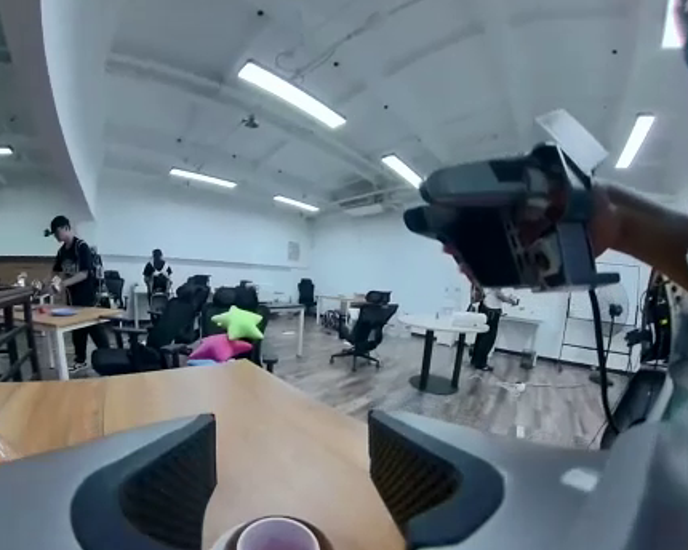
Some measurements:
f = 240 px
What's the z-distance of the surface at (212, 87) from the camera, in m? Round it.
2.38 meters
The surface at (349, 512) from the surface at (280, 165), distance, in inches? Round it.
213 inches
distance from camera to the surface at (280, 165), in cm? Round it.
477 centimeters
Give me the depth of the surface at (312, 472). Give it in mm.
337 millimeters
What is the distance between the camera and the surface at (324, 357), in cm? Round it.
344 centimeters
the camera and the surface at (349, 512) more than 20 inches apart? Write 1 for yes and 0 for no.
0
